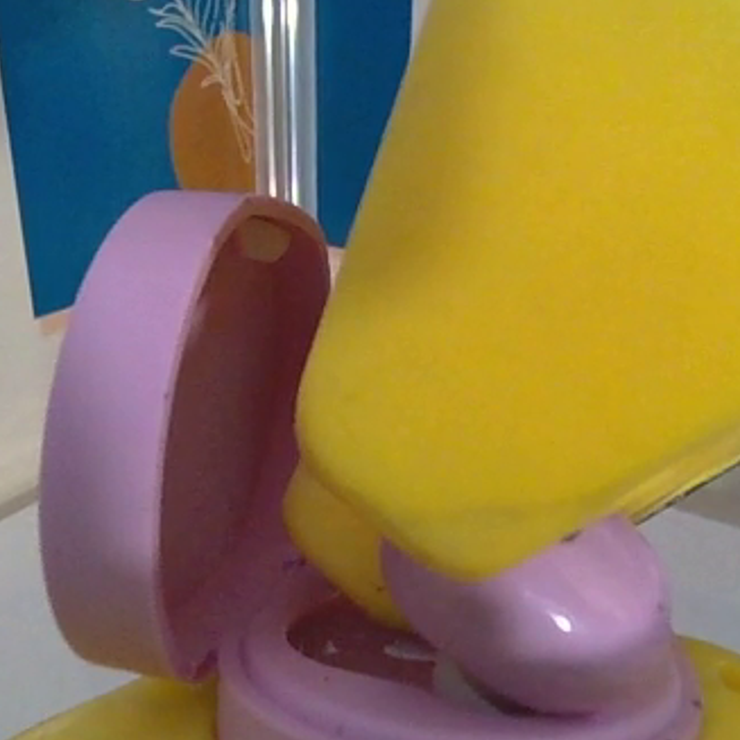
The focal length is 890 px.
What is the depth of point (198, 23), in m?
0.720
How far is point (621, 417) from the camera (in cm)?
4.4
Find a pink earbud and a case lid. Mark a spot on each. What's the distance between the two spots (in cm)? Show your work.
Pink earbud: at (564, 634), depth: about 5.4 cm
Case lid: at (152, 345), depth: about 5.5 cm
Offset across the image: about 3.1 cm
Depth offset = 5.5 - 5.4 = 0.1 cm
Straight-line distance = sqrt(offset across the image^2 + depth offset^2) = sqrt(3.1^2 + 0.1^2) = 3.1 cm
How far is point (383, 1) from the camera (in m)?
0.746
